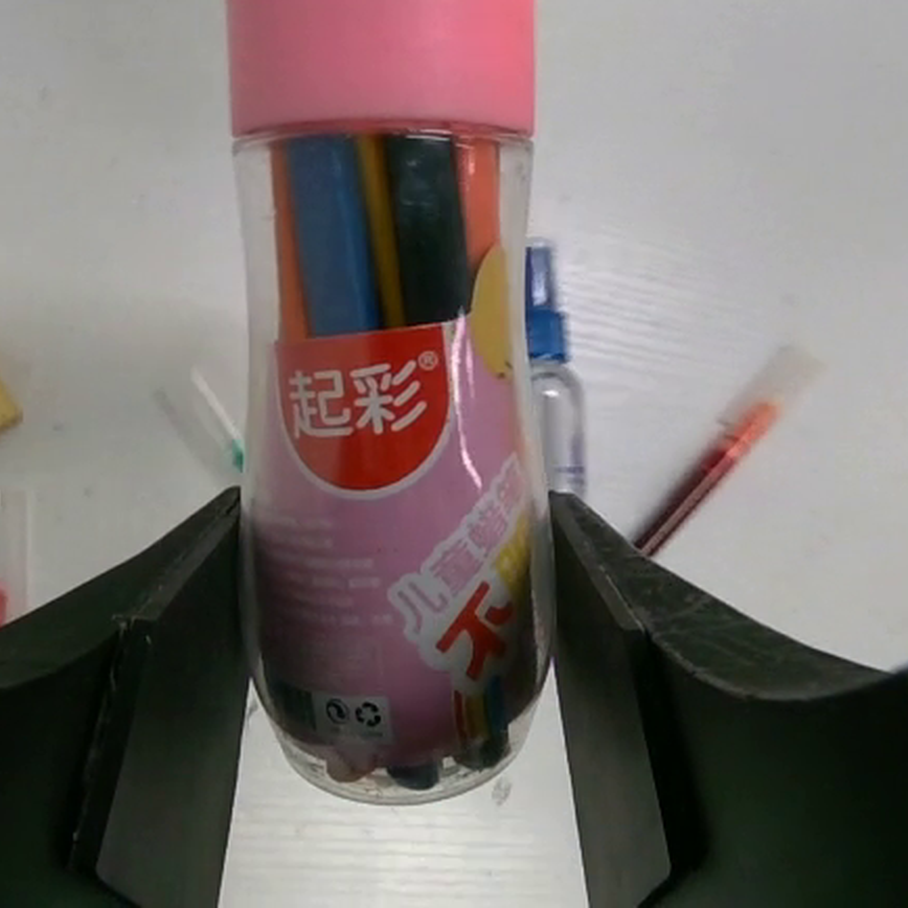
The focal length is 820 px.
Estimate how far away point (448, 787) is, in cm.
11.4
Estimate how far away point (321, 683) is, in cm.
10.9
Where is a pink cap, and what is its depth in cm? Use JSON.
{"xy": [371, 9], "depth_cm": 9.0}
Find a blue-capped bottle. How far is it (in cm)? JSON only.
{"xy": [555, 390], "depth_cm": 26.6}
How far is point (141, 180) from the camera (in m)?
0.254
